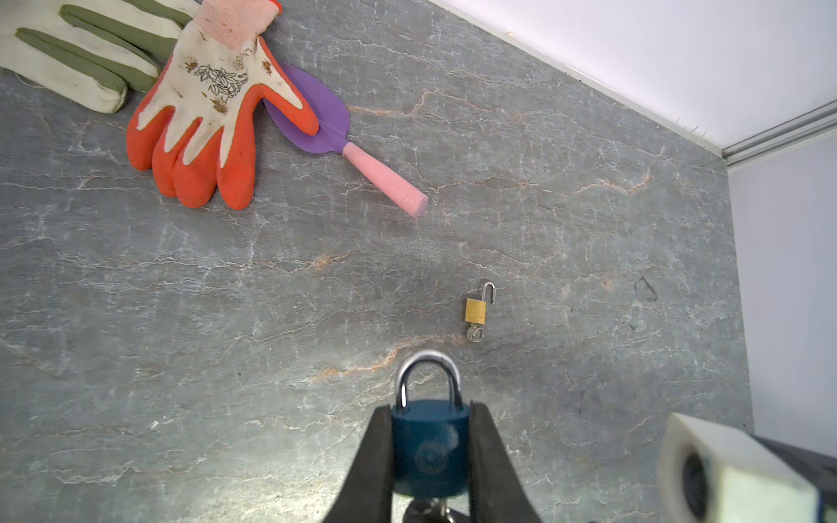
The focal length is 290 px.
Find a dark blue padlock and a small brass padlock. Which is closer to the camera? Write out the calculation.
Dark blue padlock: pixel (428, 422), depth ≈ 8.2 cm
Small brass padlock: pixel (475, 306), depth ≈ 32.8 cm
Comparison: 8.2 < 32.8
Closer: dark blue padlock
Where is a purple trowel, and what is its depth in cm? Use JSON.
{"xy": [329, 140], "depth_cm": 31.4}
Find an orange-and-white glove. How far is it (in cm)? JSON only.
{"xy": [190, 127], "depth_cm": 25.7}
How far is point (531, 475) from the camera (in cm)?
32.5
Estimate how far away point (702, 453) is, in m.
0.090
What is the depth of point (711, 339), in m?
0.465
